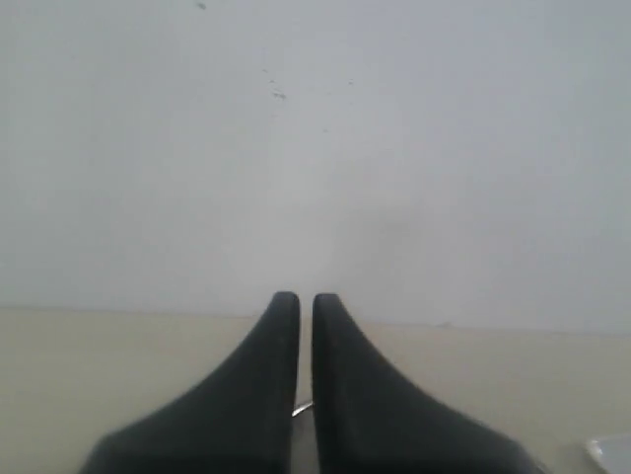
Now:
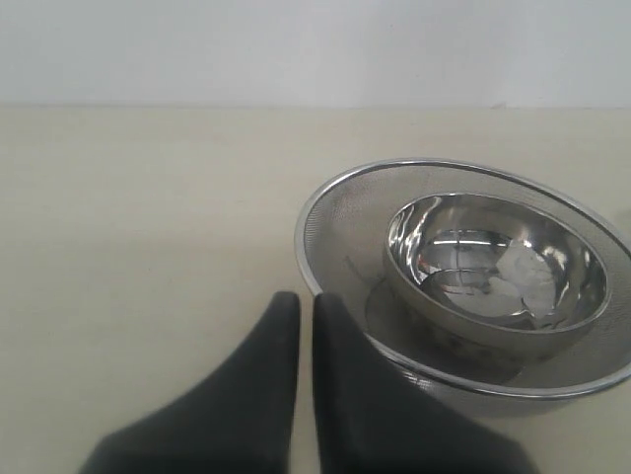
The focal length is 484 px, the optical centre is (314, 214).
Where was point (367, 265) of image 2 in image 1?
out of view
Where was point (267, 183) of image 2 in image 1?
hidden
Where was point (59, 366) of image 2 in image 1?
out of view
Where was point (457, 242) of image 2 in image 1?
out of view
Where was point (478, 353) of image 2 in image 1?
out of view
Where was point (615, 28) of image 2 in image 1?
[546, 263]
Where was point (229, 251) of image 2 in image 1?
out of view
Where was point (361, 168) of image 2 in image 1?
hidden
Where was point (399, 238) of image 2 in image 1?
out of view
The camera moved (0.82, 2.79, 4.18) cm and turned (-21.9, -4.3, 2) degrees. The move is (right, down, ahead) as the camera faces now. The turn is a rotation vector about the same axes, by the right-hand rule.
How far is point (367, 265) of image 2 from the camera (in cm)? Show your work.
Same point in image 1: out of view, so can't triangulate
Depth by eye ≈ 36.6 cm
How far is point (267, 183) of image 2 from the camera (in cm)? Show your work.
Same point in image 1: hidden, so can't triangulate
Depth by eye ≈ 49.6 cm
